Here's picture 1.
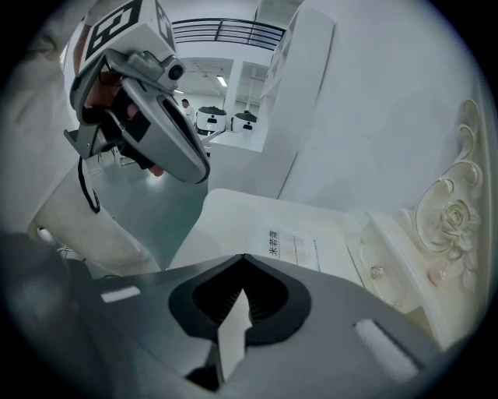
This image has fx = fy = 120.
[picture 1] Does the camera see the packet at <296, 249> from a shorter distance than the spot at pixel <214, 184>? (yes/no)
Yes.

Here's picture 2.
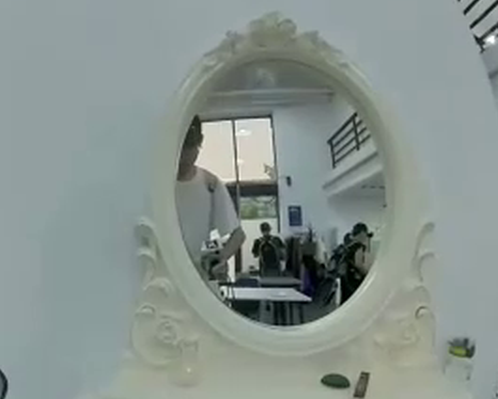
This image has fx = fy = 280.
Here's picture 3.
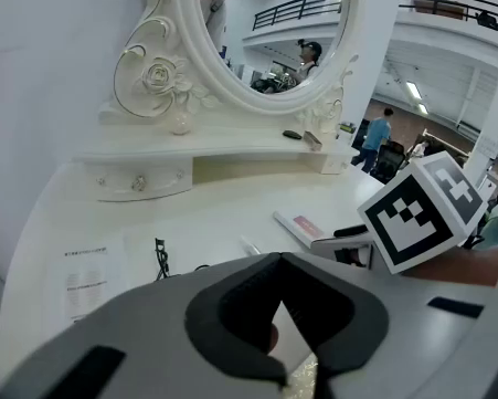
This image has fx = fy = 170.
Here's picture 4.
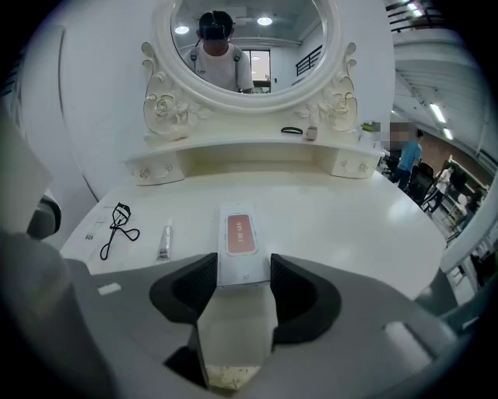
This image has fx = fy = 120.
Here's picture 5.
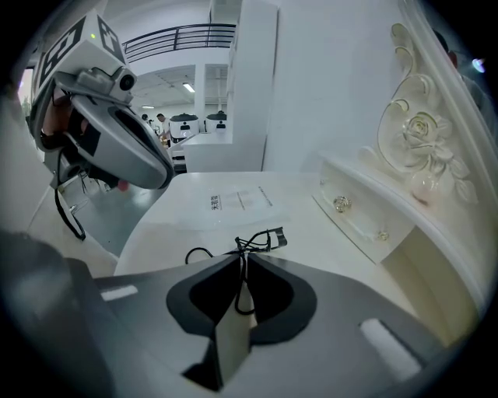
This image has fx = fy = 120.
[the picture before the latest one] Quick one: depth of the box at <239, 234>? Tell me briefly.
Depth: 12.0 centimetres.

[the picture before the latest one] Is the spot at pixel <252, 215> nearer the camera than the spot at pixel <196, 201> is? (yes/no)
Yes.

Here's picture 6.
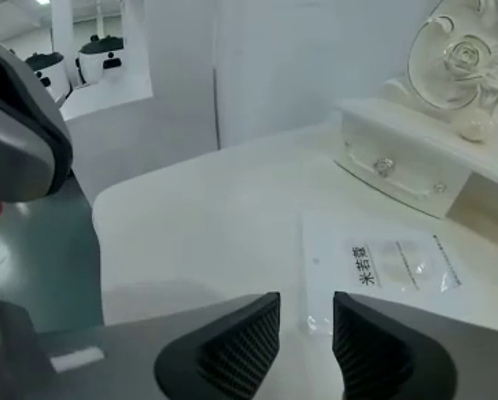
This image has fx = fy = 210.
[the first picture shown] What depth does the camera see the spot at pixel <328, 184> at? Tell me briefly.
45.5 centimetres from the camera.

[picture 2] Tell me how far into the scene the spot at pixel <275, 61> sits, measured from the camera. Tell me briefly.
Roughly 65.4 centimetres from the viewpoint.

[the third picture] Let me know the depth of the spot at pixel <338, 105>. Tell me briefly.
About 46.7 centimetres from the camera.

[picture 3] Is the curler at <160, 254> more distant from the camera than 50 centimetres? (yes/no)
No.

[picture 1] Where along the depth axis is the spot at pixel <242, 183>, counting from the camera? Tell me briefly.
Somewhere near 89.8 centimetres.

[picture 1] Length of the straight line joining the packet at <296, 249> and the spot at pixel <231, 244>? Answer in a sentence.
My estimate is 10.3 centimetres.

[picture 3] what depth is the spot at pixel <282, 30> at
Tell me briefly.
Somewhere near 313.6 centimetres.

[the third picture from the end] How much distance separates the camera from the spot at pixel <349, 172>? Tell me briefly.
Roughly 25.0 centimetres.

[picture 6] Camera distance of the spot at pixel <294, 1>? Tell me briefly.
Somewhere near 36.5 centimetres.

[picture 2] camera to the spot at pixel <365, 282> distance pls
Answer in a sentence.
It's 60.8 centimetres away.

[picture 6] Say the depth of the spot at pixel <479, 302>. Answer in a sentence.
Its depth is about 9.8 centimetres.

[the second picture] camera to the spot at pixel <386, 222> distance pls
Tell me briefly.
64.2 centimetres from the camera.

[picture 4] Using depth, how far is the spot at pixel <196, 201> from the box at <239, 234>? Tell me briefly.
Close to 12.5 centimetres.

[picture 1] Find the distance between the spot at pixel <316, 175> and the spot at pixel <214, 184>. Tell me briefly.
approx 70.5 centimetres

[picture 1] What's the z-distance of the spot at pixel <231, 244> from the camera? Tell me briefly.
Somewhere near 15.9 centimetres.

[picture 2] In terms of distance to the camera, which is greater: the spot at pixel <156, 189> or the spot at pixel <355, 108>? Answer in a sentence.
It's the spot at pixel <355, 108>.

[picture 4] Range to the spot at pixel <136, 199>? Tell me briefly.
Roughly 21.6 centimetres.

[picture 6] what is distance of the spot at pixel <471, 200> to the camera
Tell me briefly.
Estimated at 19.3 centimetres.

